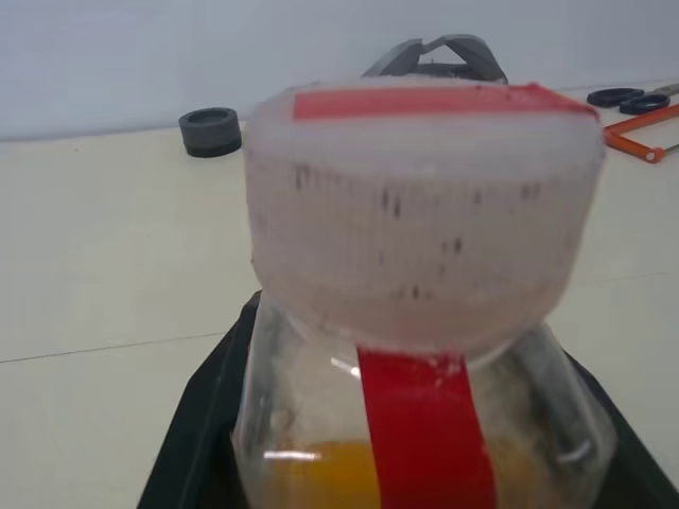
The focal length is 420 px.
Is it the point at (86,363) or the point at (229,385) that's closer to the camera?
the point at (229,385)
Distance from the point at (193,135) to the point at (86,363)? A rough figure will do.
0.27 metres
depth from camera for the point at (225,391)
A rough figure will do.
0.07 metres
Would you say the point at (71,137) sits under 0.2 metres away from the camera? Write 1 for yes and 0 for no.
0
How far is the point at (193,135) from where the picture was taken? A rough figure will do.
0.42 metres
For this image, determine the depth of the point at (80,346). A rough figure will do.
0.23 metres
